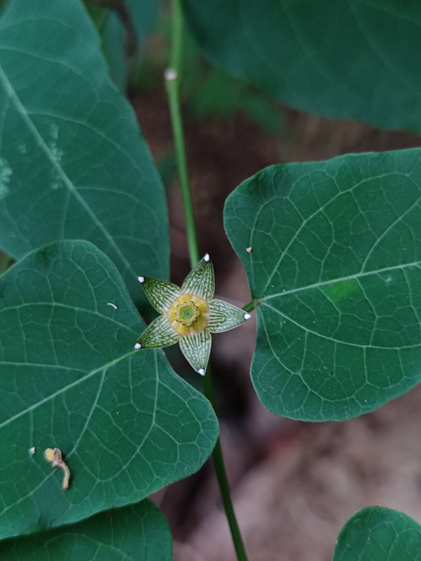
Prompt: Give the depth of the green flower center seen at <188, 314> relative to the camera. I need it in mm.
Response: 97

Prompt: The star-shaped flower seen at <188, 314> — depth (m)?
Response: 0.097

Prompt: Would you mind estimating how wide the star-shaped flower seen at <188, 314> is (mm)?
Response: 15

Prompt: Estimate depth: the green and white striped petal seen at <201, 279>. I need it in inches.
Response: 3.9

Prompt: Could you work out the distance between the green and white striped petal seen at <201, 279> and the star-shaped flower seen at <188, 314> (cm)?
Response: 0.6

